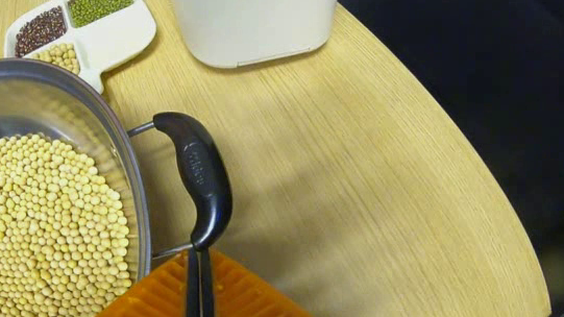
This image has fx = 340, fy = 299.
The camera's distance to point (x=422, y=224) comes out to 209mm.
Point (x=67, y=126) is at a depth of 199mm.
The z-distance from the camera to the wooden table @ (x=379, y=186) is 219mm.
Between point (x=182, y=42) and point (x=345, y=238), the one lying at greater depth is point (x=182, y=42).
